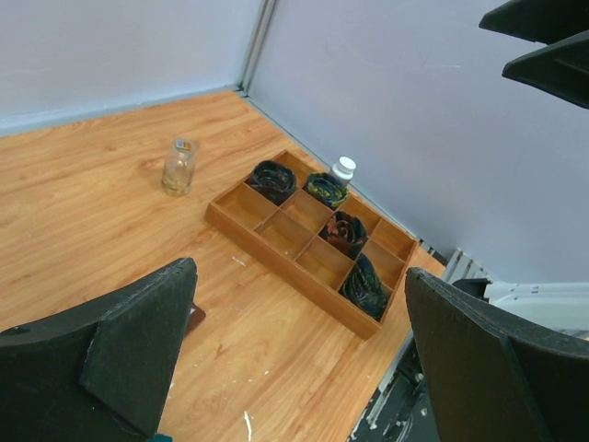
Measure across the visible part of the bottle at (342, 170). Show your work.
Actual span ~ 4.8 cm
Endpoints: (337, 177), (351, 160)
Span in the image = sqrt((351 - 337)**2 + (177 - 160)**2) = 22 px
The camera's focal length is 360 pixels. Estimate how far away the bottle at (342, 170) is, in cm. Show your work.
Distance = focal length * actual span / span in the image = 360 * 4.8 / 22 = 78.5 cm
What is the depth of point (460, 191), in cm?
81.8
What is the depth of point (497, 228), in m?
0.806
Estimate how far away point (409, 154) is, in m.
0.850
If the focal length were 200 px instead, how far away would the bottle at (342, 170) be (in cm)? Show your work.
Distance = focal length * actual span / span in the image = 200 * 4.8 / 22 = 43.6 cm
